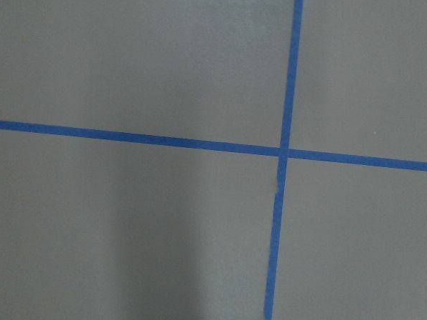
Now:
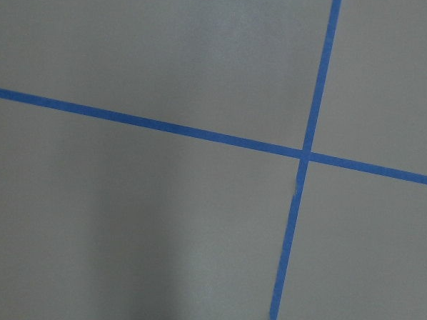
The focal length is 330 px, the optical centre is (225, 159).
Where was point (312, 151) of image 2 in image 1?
[290, 147]
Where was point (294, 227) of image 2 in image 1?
[280, 225]
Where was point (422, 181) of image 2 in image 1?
[408, 166]
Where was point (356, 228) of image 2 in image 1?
[344, 221]
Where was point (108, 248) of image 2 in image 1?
[100, 261]
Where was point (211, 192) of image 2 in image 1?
[193, 198]
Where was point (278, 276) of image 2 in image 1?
[268, 276]
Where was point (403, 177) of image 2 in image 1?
[387, 165]
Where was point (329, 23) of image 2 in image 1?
[294, 19]
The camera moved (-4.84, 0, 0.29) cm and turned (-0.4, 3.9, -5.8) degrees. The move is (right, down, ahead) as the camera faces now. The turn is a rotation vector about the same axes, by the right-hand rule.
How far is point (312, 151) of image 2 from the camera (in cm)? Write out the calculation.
Match in image 1: (290, 147)
Lens distortion: small
With the camera's turn undone = (290, 147) rotated by (0.4, -3.9, 5.8) degrees = (268, 150)
Disparity in x = 268 - 312 = -44 px
Pixels from centre = 268 - 225 = 43 px
Depth = (focal length * move right - pixels from centre * move ahead) / disparity = (330 * (-4.84) - 43 * 0.29) / (-44) = (-1597.2 - 12.47) / (-44) = -1609.67 / (-44) = 36.6 cm
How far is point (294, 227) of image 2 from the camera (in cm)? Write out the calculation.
Match in image 1: (280, 225)
Lens distortion: small
With the camera's turn undone = (280, 225) rotated by (0.4, -3.9, 5.8) degrees = (250, 226)
Disparity in x = 250 - 294 = -44 px
Pixels from centre = 250 - 225 = 25 px
Depth = (focal length * move right - pixels from centre * move ahead) / disparity = (330 * (-4.84) - 25 * 0.29) / (-44) = (-1597.2 - 7.25) / (-44) = -1604.45 / (-44) = 36.5 cm
